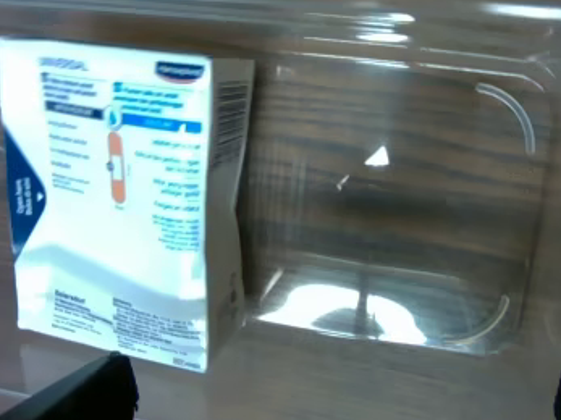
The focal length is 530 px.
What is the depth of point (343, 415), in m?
0.224
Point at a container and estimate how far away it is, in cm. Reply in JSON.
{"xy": [501, 146], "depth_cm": 19.0}
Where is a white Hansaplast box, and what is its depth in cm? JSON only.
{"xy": [125, 120], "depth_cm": 16.5}
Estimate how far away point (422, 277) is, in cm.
20.5
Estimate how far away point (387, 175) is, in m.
0.200
